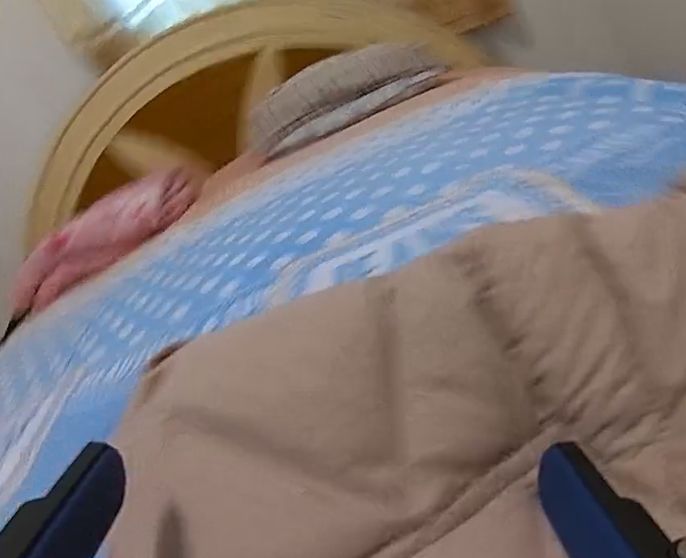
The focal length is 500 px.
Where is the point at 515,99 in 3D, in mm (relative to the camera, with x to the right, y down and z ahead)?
(348, -362, 913)

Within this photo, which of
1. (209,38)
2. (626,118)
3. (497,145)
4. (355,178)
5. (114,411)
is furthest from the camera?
(209,38)

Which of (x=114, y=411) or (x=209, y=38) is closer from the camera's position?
(x=114, y=411)

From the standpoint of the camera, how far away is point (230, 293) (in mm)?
670

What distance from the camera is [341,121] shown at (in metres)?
1.372

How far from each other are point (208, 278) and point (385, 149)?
46.2 centimetres

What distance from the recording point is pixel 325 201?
0.846 metres

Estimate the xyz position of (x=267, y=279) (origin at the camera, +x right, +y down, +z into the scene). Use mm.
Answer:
(-100, 0, 658)

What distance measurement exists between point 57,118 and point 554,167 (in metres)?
1.747

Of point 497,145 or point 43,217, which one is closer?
point 497,145

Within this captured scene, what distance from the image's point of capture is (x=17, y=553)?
67 millimetres

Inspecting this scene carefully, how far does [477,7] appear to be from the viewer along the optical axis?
1567 millimetres

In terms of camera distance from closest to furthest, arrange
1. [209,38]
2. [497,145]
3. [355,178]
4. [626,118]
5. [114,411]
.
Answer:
[114,411]
[626,118]
[497,145]
[355,178]
[209,38]

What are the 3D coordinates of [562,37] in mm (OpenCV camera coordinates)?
(882, -973, 1689)

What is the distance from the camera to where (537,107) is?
80.8 cm

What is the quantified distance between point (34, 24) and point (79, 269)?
1.077m

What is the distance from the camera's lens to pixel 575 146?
1.943ft

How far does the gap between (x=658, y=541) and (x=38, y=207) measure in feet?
6.634

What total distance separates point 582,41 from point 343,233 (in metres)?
1.674

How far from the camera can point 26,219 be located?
1679 millimetres

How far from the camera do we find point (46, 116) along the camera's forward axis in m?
1.580

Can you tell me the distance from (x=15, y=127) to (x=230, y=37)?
0.915 meters

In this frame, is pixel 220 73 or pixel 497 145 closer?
pixel 497 145
